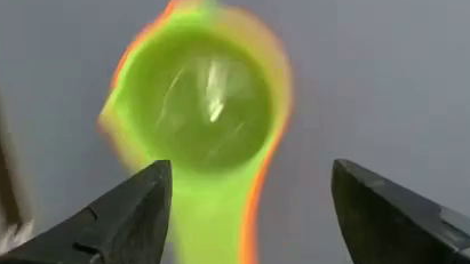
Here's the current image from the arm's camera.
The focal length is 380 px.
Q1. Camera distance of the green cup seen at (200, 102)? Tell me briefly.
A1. Roughly 18.7 cm.

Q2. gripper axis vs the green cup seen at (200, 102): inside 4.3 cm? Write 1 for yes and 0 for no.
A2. 1

